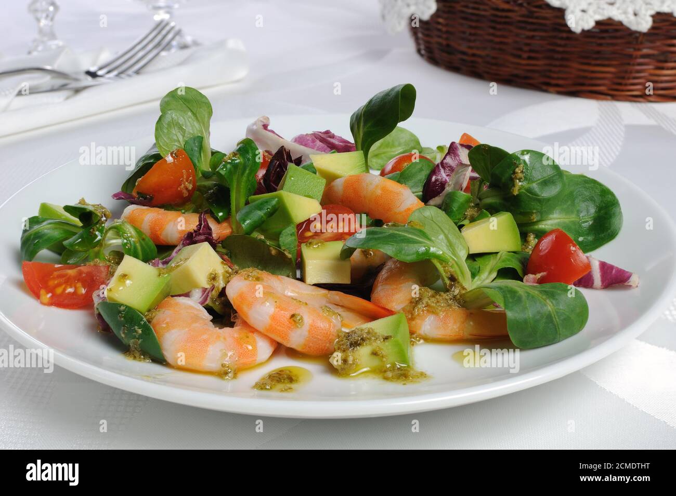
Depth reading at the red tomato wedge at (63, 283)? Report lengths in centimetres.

38.7 centimeters

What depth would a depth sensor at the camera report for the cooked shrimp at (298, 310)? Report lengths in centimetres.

36.7 centimeters

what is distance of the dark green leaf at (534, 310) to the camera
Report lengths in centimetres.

36.3 centimeters

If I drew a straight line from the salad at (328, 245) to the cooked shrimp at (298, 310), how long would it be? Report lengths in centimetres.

4.9 centimeters

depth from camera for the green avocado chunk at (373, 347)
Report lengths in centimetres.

35.9 centimeters

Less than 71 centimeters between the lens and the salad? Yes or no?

yes

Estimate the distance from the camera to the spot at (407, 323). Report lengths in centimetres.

37.7 centimeters

